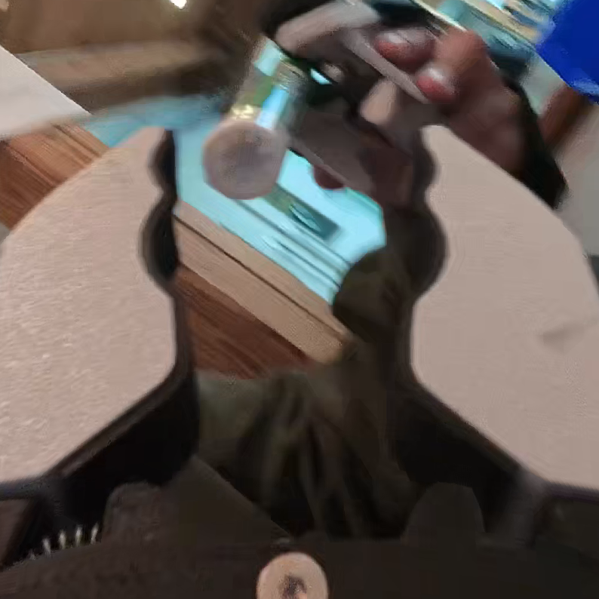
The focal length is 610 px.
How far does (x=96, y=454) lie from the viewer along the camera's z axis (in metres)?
0.069

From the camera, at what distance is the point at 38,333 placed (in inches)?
3.15

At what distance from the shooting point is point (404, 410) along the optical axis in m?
0.079

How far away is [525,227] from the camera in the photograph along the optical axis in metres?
0.097

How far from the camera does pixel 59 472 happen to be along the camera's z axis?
67 millimetres

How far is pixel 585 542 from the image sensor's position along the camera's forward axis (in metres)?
0.064

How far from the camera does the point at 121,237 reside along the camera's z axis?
9.4 centimetres

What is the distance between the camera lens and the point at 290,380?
0.493 meters

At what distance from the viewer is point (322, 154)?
0.253 meters
